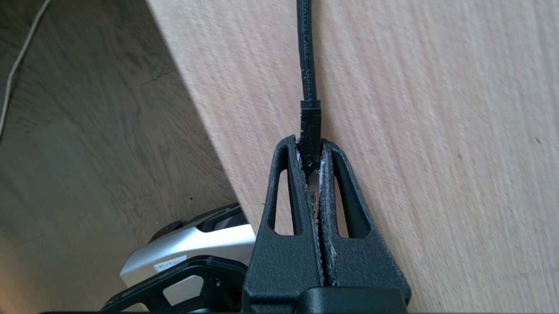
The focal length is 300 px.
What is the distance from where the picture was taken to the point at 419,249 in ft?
0.440

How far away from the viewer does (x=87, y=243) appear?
0.882 m

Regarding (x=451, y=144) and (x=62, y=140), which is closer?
(x=451, y=144)

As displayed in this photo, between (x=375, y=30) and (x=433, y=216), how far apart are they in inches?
3.30

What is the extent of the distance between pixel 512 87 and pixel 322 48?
0.078 meters

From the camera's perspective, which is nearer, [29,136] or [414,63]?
[414,63]

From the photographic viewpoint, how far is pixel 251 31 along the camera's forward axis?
119mm

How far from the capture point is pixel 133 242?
87.7 centimetres

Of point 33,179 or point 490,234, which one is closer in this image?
point 490,234

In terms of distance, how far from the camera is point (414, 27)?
116 millimetres

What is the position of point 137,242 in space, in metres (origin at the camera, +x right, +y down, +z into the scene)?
(-0.419, 0.252, 0.877)

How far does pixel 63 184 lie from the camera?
0.847 meters

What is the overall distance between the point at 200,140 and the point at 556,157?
756mm

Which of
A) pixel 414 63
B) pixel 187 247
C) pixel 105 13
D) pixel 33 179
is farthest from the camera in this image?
pixel 33 179

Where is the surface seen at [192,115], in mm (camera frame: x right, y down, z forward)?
(-230, -110, 789)

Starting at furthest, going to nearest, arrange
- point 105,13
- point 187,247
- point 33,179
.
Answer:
point 33,179
point 105,13
point 187,247

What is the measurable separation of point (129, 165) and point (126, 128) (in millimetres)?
102

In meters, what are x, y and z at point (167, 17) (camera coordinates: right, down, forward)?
(-0.044, -0.055, 0.118)

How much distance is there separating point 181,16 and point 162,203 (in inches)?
31.76

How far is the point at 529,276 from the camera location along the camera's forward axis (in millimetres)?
134

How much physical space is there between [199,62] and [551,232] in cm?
16.9

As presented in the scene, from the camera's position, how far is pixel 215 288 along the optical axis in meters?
0.230

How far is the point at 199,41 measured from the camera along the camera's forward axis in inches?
4.72
